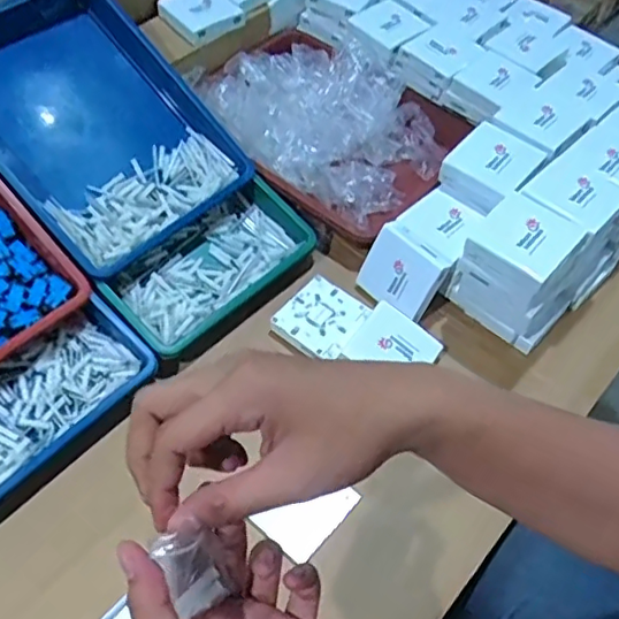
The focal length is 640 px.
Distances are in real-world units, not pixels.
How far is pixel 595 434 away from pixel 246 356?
0.662 feet

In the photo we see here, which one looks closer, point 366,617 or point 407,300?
point 366,617

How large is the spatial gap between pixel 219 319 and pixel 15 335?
8.12 inches

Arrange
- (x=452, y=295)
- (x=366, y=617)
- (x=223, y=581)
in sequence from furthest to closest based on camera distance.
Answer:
(x=452, y=295) → (x=366, y=617) → (x=223, y=581)

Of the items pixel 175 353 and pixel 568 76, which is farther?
pixel 568 76

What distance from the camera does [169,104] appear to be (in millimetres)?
782

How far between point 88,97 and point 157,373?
347mm

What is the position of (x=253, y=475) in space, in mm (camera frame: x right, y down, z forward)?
(-26, 79, 305)

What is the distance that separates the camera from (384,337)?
2.236ft

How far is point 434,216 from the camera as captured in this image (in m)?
0.719

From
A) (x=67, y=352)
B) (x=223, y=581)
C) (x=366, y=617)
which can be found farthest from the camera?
(x=67, y=352)

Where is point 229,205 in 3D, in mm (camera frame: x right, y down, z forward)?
(-97, -126, 779)

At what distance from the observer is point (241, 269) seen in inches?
29.39

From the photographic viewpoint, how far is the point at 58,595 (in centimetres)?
56.1

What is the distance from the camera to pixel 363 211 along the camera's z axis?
2.654 ft

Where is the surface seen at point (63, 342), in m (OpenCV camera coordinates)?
(-0.254, 0.034, 0.666)

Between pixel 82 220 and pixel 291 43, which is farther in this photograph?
pixel 291 43

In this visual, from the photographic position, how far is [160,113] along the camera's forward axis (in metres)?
0.776

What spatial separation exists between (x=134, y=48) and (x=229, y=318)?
13.80 inches

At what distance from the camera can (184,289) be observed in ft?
2.354

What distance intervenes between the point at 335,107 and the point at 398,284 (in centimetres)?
26.4

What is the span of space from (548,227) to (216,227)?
0.368 metres

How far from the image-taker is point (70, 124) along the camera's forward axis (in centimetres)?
74.0
